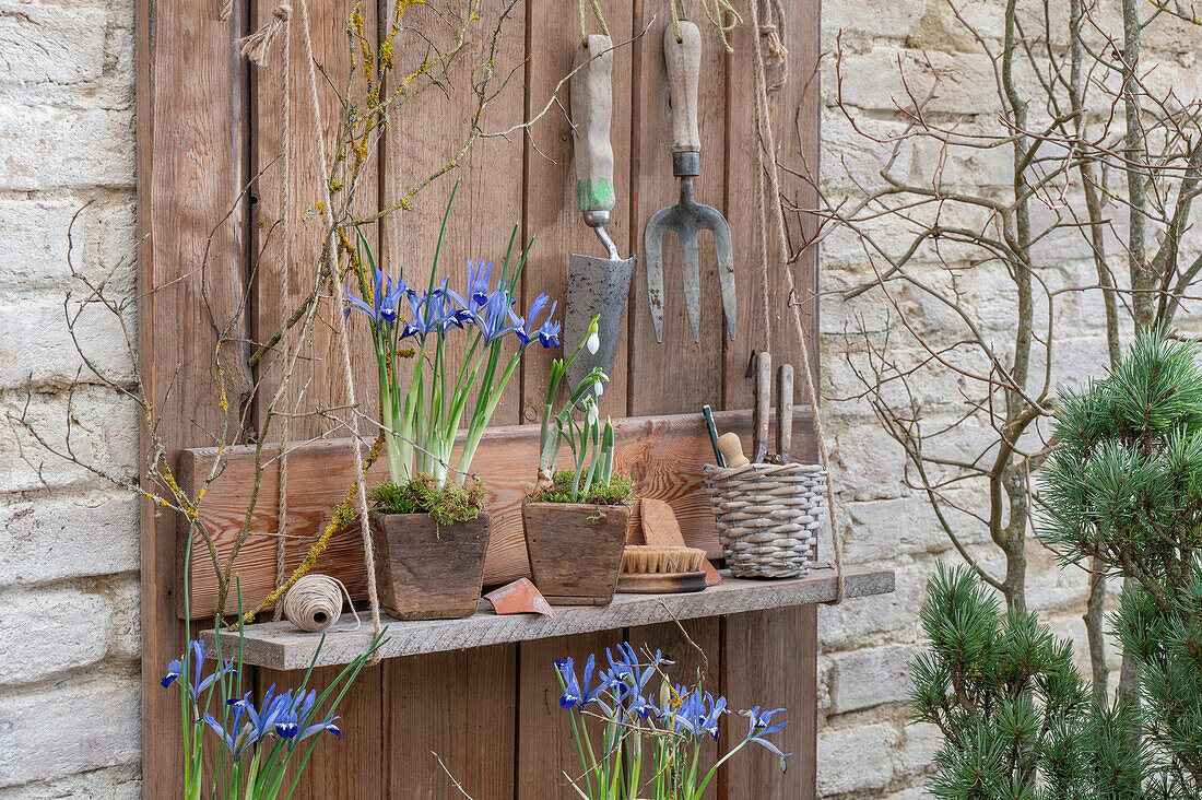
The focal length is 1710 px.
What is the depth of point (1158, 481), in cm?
137.3
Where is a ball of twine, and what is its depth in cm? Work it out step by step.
Pixel: (316, 603)
Endpoints: (284, 607), (350, 598)
Span in pixels = sqrt((350 - 284)^2 + (607 - 598)^2) = 67 px
True span ≈ 5.5 cm
Depth = focal length * true span / span in pixels = 1710 * 5.5 / 67 = 140.4 cm
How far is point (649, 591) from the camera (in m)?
1.56
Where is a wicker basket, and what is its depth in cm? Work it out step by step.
Pixel: (768, 516)
Endpoints: (743, 466), (798, 574)
Span in pixels = sqrt((798 - 743)^2 + (574 - 466)^2) = 121 px
True span ≈ 11.5 cm
Depth = focal length * true span / span in pixels = 1710 * 11.5 / 121 = 162.5 cm
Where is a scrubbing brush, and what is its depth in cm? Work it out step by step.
Pixel: (661, 569)
Endpoints: (622, 571), (702, 569)
Span in pixels = sqrt((702 - 622)^2 + (571 - 569)^2) = 80 px
True span ≈ 7.4 cm
Depth = focal length * true span / span in pixels = 1710 * 7.4 / 80 = 158.2 cm
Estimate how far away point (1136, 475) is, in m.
1.37
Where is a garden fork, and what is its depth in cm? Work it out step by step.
Pixel: (686, 206)
Endpoints: (682, 21), (694, 341)
Span in pixels = sqrt((694 - 682)^2 + (341 - 21)^2) = 320 px
True span ≈ 31.3 cm
Depth = focal length * true span / span in pixels = 1710 * 31.3 / 320 = 167.3 cm
